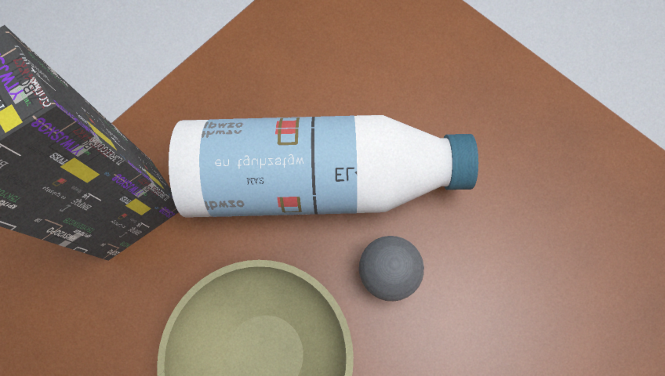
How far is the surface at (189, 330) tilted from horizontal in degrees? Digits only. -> 55
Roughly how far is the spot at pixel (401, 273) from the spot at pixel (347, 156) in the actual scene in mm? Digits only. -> 64
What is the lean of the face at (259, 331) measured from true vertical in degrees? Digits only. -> 90
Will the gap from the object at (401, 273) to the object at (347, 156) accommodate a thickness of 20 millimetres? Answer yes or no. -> no
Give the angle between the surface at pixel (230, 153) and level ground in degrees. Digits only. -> 4
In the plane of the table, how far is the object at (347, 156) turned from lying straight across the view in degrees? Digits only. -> 1
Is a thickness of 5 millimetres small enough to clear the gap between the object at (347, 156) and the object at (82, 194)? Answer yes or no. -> yes
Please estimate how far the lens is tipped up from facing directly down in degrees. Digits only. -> 17
